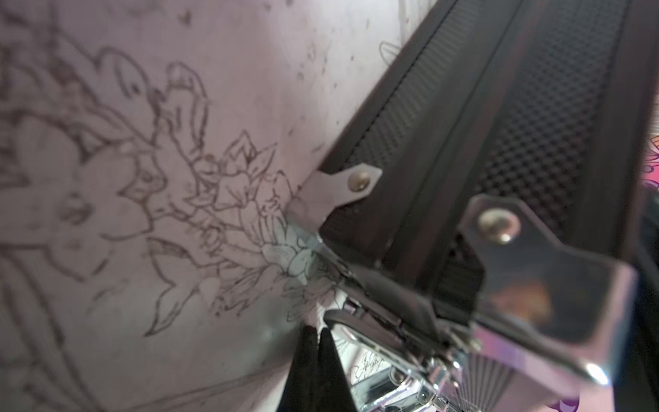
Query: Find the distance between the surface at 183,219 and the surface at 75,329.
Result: 0.9 inches
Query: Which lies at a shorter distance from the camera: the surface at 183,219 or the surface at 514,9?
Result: The surface at 183,219
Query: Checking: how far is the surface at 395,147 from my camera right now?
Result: 2.8 inches
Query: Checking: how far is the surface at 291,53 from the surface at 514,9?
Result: 2.9 inches
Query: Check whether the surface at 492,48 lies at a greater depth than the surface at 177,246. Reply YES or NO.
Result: YES
